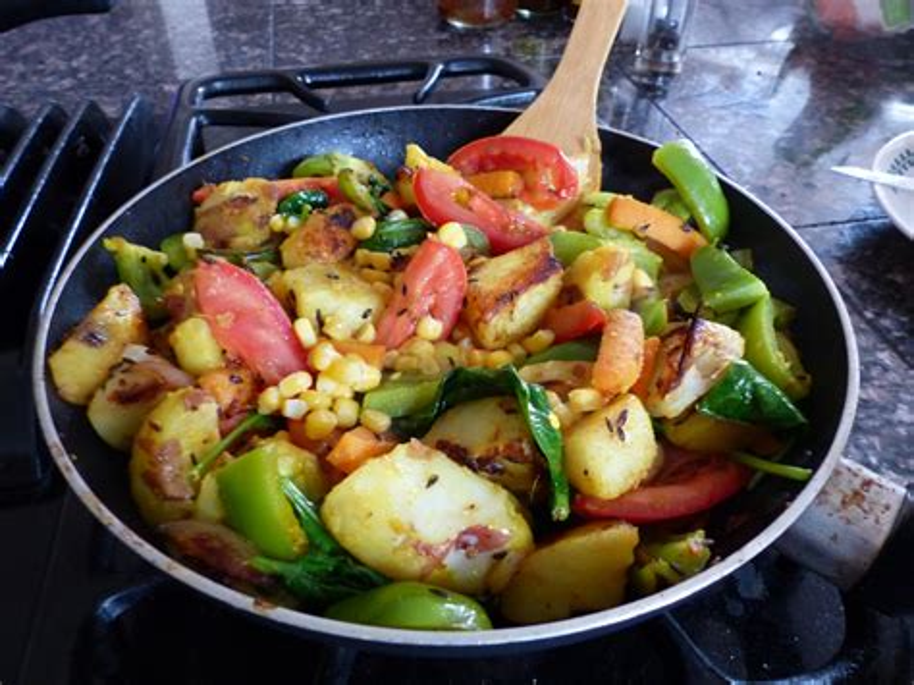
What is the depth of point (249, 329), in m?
0.246
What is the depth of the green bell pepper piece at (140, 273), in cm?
27.4
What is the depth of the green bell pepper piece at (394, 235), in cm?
28.8
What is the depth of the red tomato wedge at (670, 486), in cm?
22.1
